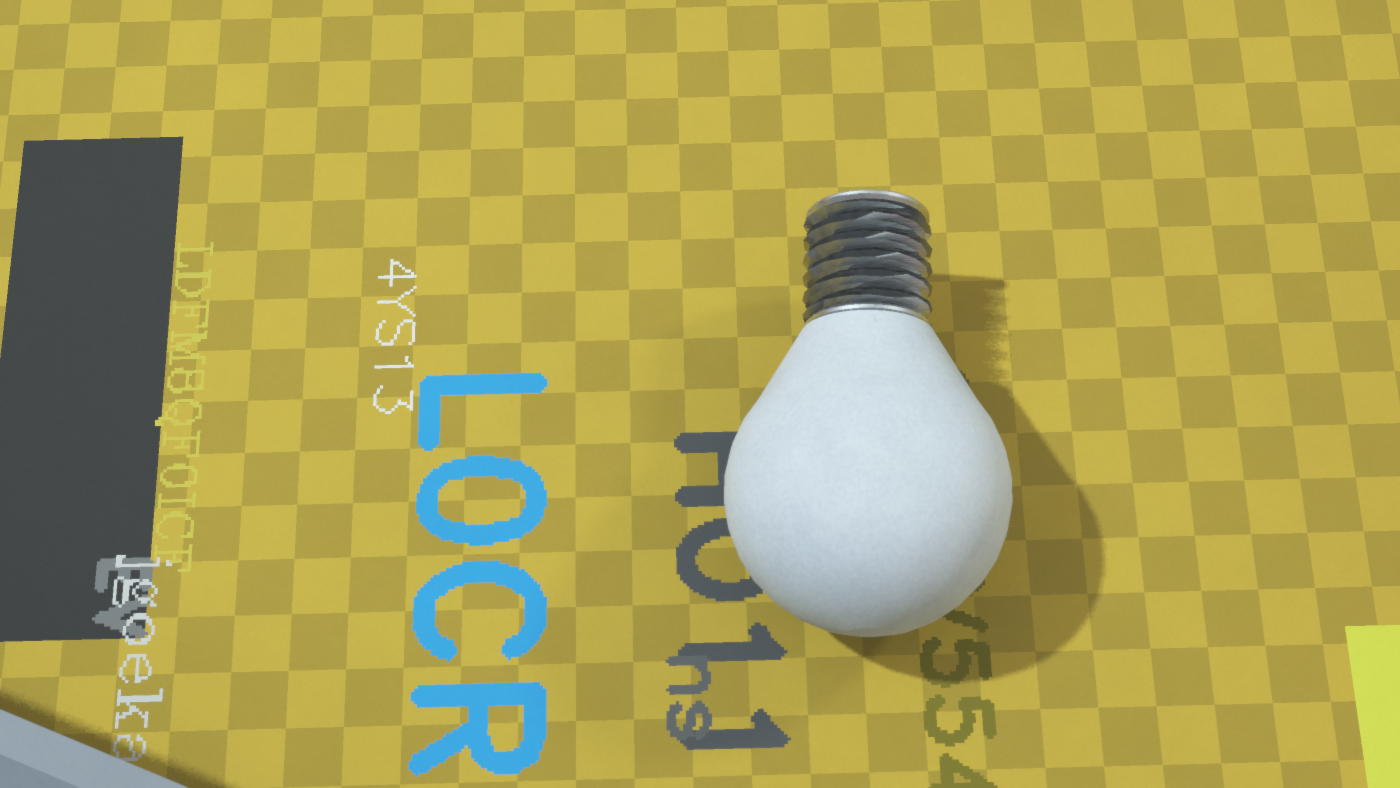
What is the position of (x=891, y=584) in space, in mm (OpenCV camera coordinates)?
(34, 34, 324)

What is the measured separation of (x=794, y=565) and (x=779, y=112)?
0.12 metres

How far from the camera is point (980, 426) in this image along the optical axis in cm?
33.3

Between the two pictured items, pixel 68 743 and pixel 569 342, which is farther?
pixel 569 342

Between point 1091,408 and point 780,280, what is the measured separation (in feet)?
0.23

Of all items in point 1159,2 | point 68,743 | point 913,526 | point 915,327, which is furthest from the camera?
point 1159,2

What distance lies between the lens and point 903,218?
1.163ft

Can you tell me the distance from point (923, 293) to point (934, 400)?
36 millimetres

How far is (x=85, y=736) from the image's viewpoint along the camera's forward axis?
1.182ft

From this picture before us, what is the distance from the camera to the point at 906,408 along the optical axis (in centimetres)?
32.6

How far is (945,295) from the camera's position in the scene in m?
0.39

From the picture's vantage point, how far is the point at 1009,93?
40.5cm

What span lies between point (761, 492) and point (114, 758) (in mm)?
119

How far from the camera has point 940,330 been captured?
38.7cm

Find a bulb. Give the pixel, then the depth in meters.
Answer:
(867, 440), 0.322 meters

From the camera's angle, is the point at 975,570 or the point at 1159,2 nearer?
the point at 975,570

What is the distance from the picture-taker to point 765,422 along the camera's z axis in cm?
33.4

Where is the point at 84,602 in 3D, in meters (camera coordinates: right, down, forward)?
(-0.125, 0.042, 0.369)
